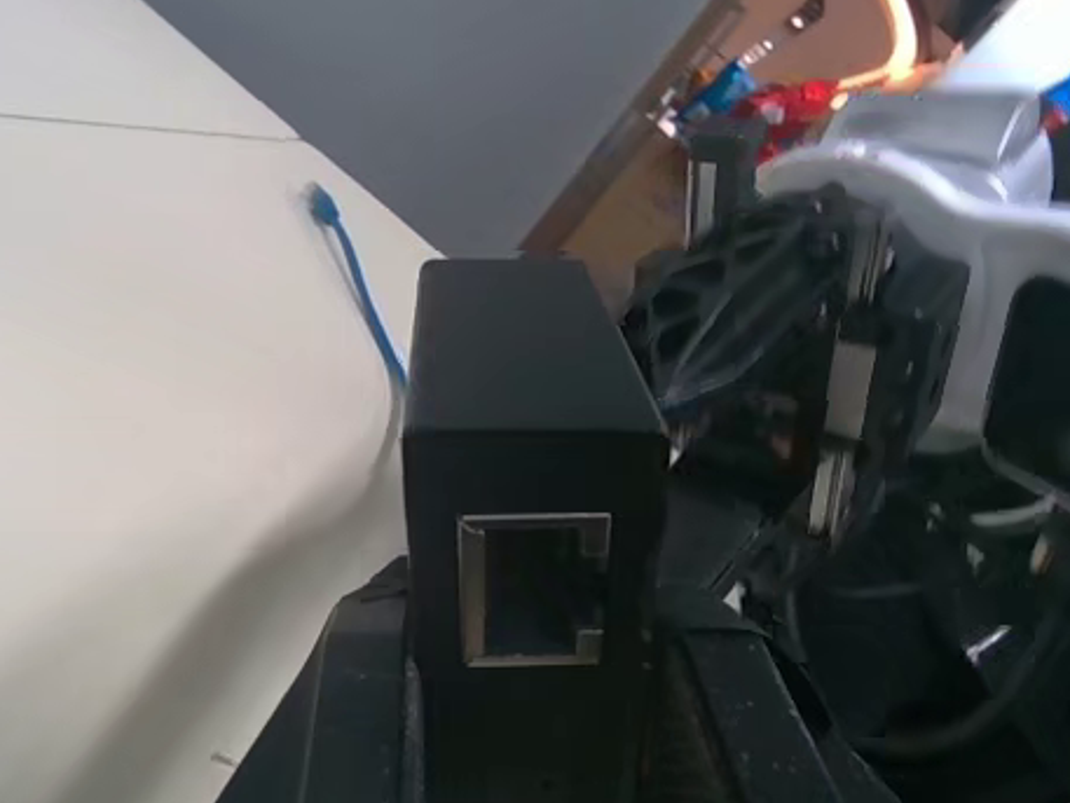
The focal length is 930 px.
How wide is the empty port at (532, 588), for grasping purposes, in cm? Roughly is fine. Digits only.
1
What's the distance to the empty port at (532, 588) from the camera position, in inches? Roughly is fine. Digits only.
3
